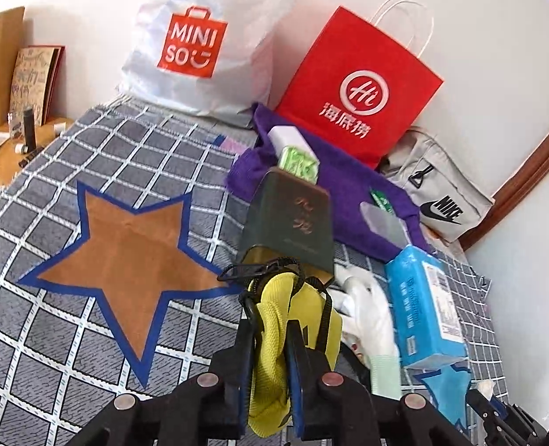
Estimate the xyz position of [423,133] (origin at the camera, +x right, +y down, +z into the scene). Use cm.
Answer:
(30.6, -19.5, 47.9)

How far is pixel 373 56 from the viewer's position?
0.366 metres

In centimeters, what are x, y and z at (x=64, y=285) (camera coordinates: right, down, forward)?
(-16.6, 4.3, 16.2)

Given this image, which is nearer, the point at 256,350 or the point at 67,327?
the point at 256,350

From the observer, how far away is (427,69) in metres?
0.364

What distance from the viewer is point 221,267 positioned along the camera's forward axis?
246 mm

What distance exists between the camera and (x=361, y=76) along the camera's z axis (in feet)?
1.291

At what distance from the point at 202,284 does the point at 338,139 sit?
379mm

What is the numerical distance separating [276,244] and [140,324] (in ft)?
0.406

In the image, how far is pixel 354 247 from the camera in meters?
0.359

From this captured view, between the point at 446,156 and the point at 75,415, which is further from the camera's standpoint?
the point at 446,156

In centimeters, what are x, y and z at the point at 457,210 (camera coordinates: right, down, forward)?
(43.0, -4.4, 53.2)

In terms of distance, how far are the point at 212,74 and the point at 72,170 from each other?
22.2cm

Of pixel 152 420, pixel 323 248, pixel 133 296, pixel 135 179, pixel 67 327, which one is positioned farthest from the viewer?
pixel 135 179

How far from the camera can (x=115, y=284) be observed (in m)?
0.186

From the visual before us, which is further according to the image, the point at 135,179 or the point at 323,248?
the point at 135,179

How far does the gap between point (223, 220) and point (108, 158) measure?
0.160 metres

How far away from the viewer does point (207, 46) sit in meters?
0.300

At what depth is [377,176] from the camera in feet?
1.672

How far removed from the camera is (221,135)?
40.0 cm

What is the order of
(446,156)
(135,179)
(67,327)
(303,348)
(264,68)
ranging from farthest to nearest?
(446,156) > (264,68) > (135,179) > (67,327) > (303,348)

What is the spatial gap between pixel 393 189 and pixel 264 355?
50.6cm

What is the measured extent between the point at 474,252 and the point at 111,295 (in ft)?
3.144
